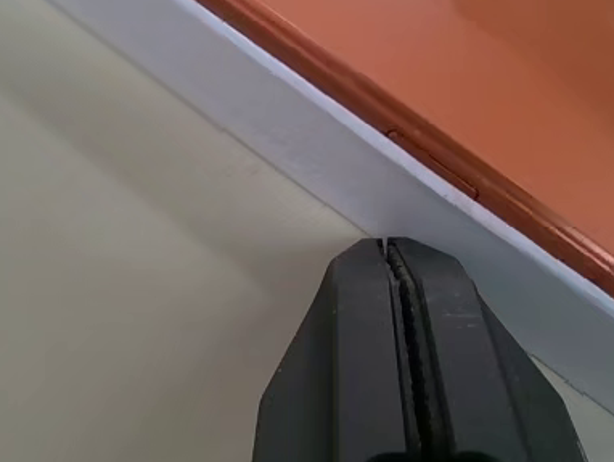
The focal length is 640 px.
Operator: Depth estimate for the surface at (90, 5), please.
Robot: about 105 mm
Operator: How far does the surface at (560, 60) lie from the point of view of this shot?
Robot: about 122 mm
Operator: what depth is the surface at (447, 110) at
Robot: about 100 mm
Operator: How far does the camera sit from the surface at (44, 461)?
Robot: about 80 mm
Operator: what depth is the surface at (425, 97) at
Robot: about 100 mm
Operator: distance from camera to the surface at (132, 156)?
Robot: about 101 mm
